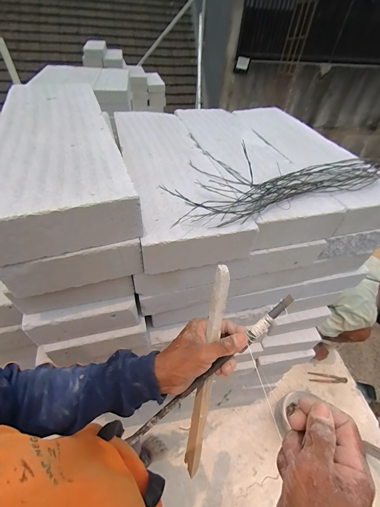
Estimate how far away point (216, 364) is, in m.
0.328
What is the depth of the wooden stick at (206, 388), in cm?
35.1
